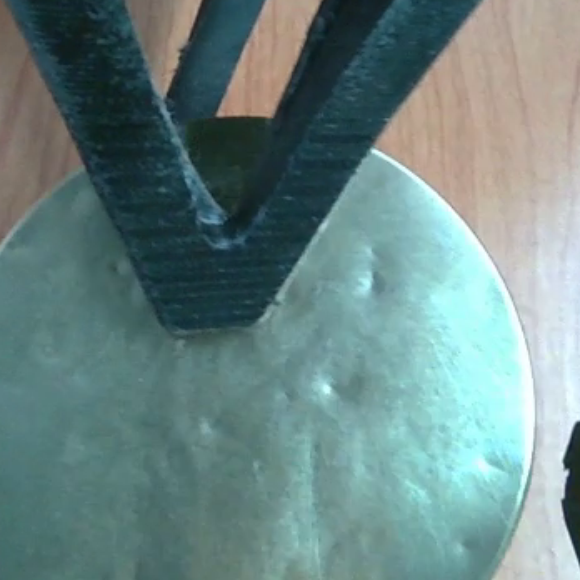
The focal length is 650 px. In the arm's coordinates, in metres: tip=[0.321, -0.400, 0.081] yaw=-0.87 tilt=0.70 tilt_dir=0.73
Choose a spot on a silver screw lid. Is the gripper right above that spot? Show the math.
Silver screw lid: at (234, 442)
Where the gripper would land: (263, 463)
Offset right in the image ≈ -0.004 m
Offset up in the image ≈ 0.003 m
Image right, in the arm's axes = (cos(yaw), sin(yaw)) = (cos(-0.87), sin(-0.87)) = (0.645, -0.764)
Image up, in the arm's axes = (-sin(yaw), cos(yaw)) = (0.764, 0.645)
Move = offset right × image right + offset up × image up = -0.004 × (0.645, -0.764) + 0.003 × (0.764, 0.645) = (0.000, 0.005) m
Goal = tip + move = (0.321, -0.400) + (0.000, 0.005) = (0.321, -0.395) m
Length of the move = √(0.000² + 0.005²) = 0.005 m
Lined up (within 0.02 m)? 0.005 < 0.02, so yes
